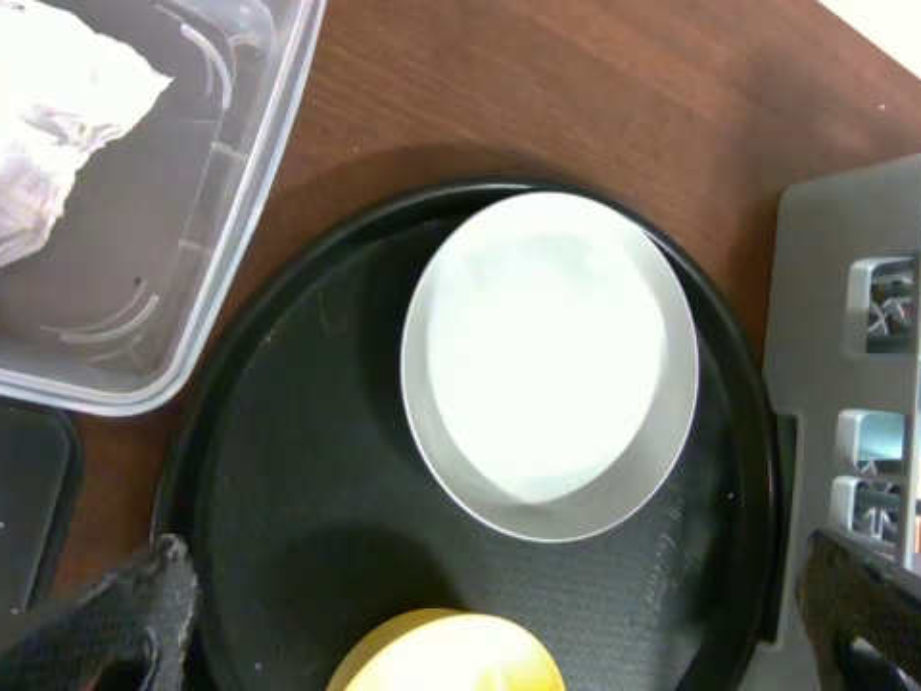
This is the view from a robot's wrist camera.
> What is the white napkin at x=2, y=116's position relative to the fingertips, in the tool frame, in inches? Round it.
7 inches left, 2 inches up and 6 inches forward
